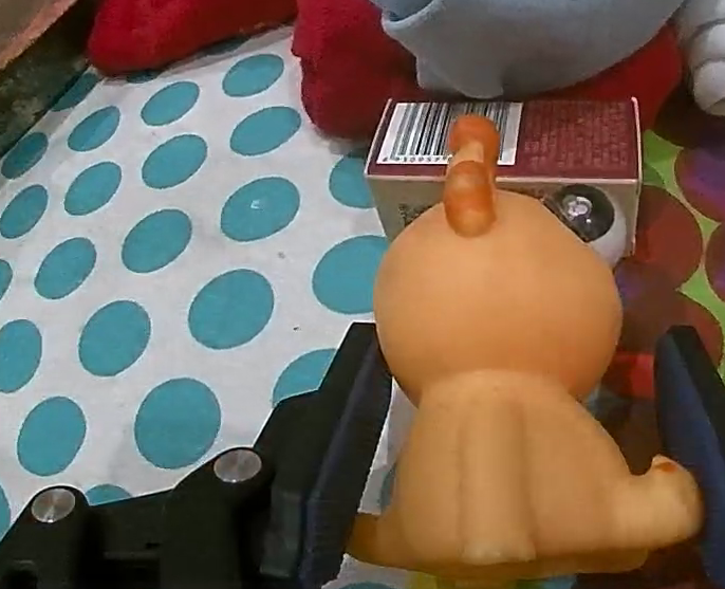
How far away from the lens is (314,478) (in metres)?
0.083

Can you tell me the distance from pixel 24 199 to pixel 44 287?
0.050 metres

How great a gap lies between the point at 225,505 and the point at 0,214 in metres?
0.197

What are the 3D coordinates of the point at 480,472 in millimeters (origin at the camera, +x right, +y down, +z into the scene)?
(15, 24, 85)

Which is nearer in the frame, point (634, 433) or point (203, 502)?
point (203, 502)

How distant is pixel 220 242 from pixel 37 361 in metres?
0.069

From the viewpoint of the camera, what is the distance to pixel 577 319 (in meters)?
0.098

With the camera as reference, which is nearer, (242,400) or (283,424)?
(283,424)

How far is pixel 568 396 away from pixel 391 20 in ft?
0.249

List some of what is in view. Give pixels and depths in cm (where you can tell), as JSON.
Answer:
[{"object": "orange rubber toy animal", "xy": [505, 365], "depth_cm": 9.7}, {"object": "dotted tablecloth", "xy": [101, 259], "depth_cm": 19.4}, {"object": "maroon barcode box", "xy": [514, 145]}]

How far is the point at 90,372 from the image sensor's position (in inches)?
6.77

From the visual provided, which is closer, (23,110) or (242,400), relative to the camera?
(242,400)

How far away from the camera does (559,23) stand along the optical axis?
114 millimetres

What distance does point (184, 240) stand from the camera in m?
0.189

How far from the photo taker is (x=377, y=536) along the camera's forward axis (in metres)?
0.093

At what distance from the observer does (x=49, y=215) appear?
0.214m

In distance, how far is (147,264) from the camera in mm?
188

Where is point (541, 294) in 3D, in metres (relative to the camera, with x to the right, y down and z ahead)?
(0.027, 0.000, 0.098)
